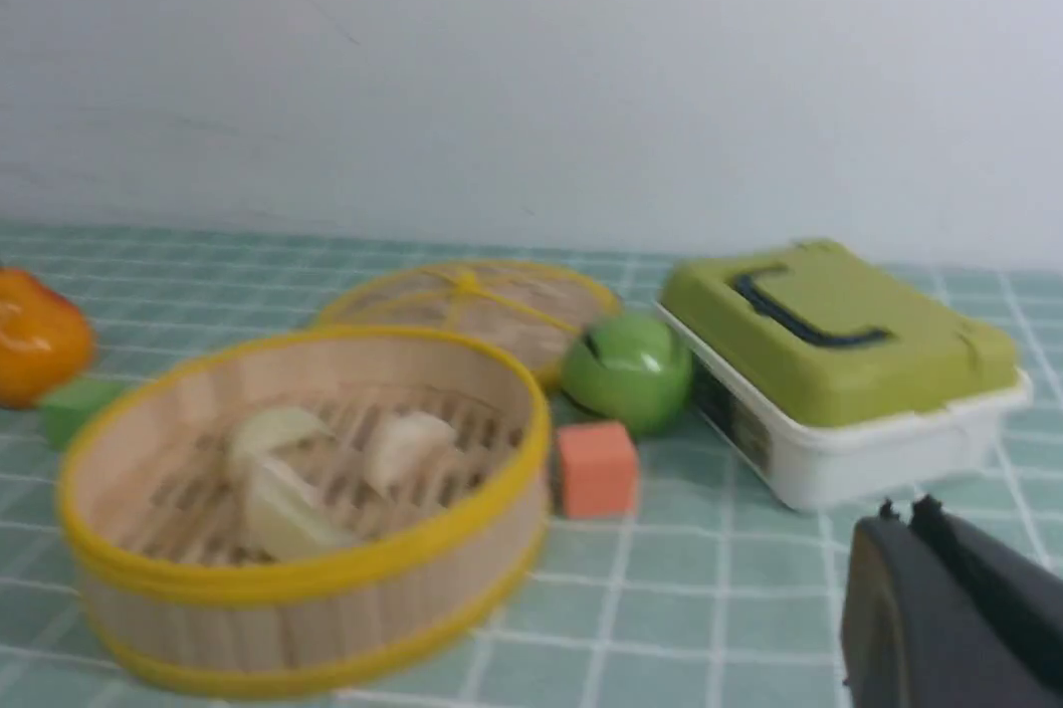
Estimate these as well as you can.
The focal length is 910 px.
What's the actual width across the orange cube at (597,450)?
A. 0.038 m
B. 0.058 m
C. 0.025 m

A. 0.038 m

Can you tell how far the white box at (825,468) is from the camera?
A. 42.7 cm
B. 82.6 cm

A. 42.7 cm

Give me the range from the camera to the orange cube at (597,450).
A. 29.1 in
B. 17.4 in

B. 17.4 in

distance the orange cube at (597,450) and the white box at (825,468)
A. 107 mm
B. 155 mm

A. 107 mm

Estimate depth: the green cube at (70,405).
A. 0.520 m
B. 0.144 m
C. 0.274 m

A. 0.520 m

